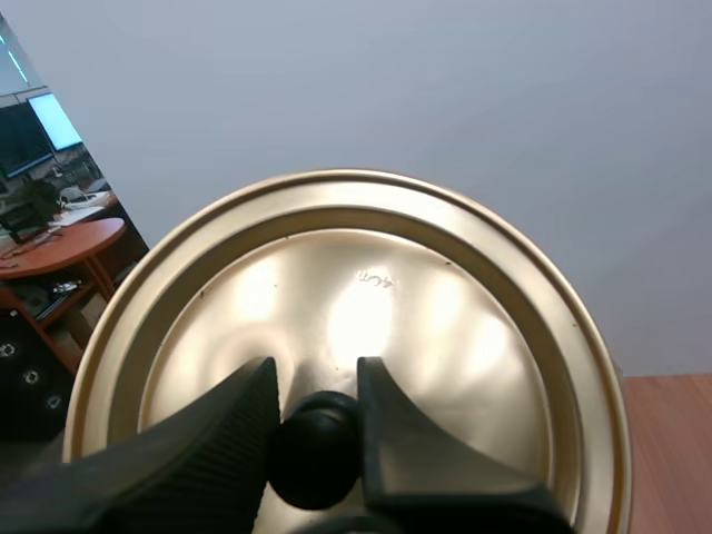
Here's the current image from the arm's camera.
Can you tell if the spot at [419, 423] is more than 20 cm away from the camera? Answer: no
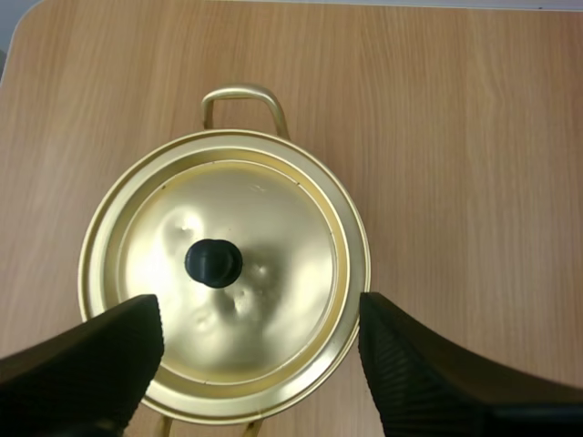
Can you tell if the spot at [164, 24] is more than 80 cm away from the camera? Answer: no
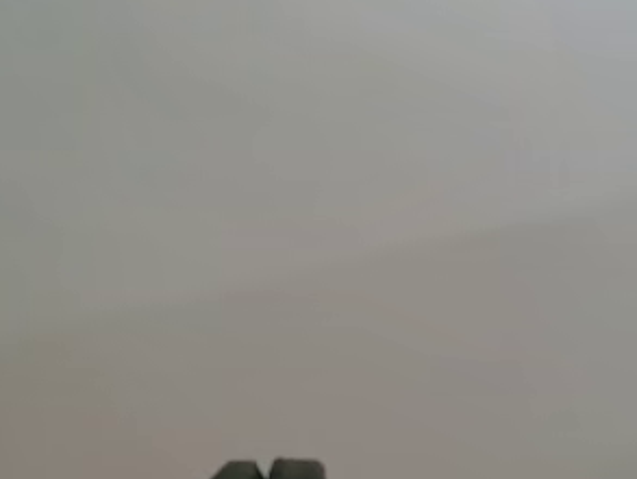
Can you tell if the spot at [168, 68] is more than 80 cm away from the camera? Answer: no
